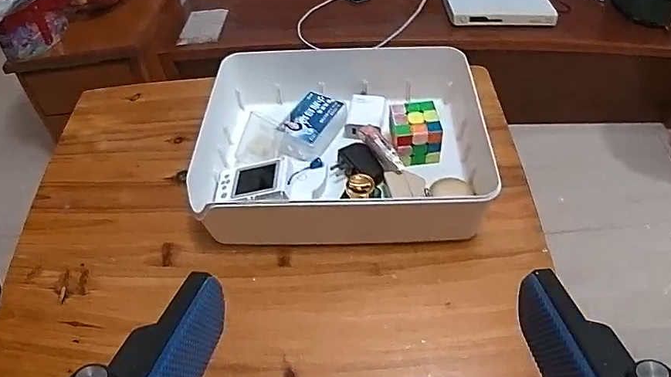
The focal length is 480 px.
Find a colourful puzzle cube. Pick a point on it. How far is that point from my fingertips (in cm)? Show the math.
Where the fingertips would meet: at (377, 283), depth ~ 12.9 cm
Colourful puzzle cube: at (417, 133), depth ~ 52.5 cm
Ahead = object depth - fingertip depth = 52.5 - 12.9 = 39.6 cm
Right of the fingertips ~ 4.8 cm
Down from the fingertips ~ -5.7 cm
Straight-line distance = sqrt(ahead**2 + right**2 + down**2) = sqrt(39.6**2 + 4.8**2 + (-5.7)**2) = 40.3 cm
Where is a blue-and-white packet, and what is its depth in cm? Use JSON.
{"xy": [316, 116], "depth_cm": 57.1}
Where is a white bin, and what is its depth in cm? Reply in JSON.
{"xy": [343, 224], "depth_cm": 45.1}
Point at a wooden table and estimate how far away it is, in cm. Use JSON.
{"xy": [289, 348], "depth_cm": 41.3}
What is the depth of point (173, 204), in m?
0.523
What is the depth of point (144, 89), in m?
0.665
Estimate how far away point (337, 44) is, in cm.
121.9
